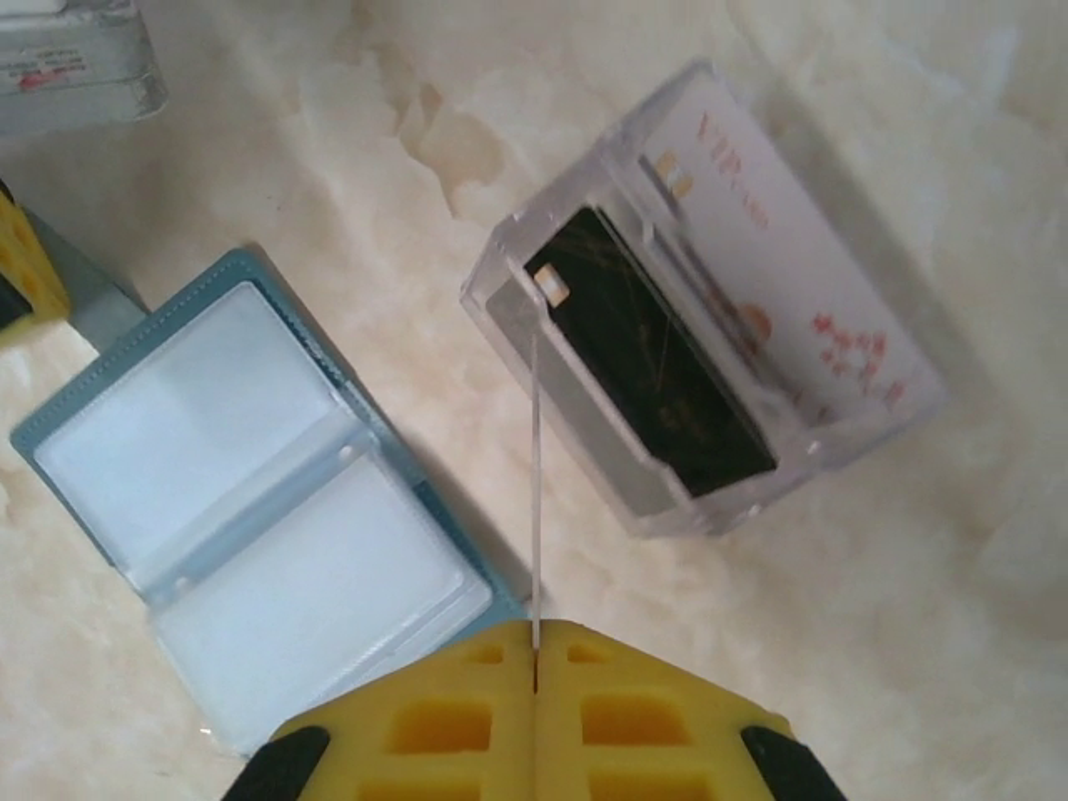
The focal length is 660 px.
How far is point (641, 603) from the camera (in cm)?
22.3
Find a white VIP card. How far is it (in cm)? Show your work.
Pixel: (828, 334)
Edges: (668, 115), (881, 410)
Size in the image = √((881 - 668)² + (410 - 115)²) = 364 px
True size ≈ 9.4 cm
Distance = focal length × true size / size in the image = 660 × 9.4 / 364 = 17.0 cm
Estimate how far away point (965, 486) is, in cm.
22.0
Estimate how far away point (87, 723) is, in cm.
22.7
